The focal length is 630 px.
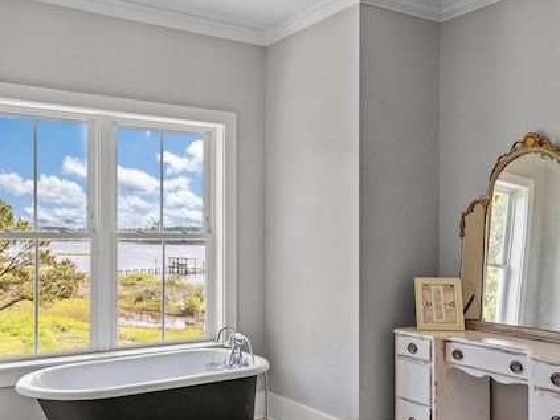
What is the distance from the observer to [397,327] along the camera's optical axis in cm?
389

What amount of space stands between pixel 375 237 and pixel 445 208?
0.57m

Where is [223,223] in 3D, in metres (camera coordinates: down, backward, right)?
(0.09, -4.45, -0.40)

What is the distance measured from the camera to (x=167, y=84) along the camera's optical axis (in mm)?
4219

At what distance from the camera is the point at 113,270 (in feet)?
13.4

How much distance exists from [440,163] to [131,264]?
212 cm

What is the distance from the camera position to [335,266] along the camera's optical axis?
396 centimetres

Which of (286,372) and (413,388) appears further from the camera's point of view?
(286,372)

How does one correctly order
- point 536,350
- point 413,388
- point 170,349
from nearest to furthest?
point 536,350
point 413,388
point 170,349

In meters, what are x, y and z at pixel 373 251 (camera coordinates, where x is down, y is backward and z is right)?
(0.25, -3.81, 0.57)

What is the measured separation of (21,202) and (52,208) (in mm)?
183

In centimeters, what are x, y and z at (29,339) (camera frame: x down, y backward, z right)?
(79, -382, -152)

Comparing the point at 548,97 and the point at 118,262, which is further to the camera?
the point at 118,262

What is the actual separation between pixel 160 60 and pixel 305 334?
80.6 inches

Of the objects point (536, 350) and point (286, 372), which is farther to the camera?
point (286, 372)

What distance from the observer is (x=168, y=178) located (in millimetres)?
4375

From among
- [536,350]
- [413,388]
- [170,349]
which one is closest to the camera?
[536,350]

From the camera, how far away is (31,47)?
3.73 meters

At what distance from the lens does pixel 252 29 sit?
4550 mm

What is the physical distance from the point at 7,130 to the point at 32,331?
1.22 metres

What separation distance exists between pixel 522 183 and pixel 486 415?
137 cm

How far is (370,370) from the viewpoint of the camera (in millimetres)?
3782

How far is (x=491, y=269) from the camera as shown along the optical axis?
3697mm
